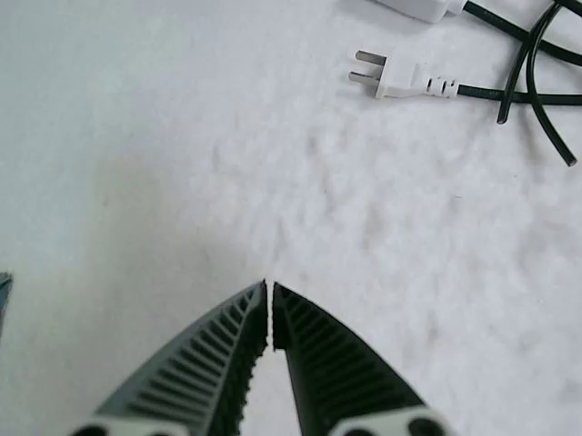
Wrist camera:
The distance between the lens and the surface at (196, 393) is 8.2 cm.
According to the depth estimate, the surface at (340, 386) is 8.6 cm from the camera.
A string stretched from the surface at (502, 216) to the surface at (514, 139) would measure 3.8 cm.
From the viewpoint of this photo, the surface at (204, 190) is 20.9 cm away.
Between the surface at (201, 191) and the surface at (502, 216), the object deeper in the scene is the surface at (201, 191).
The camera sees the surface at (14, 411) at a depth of 19.0 cm.
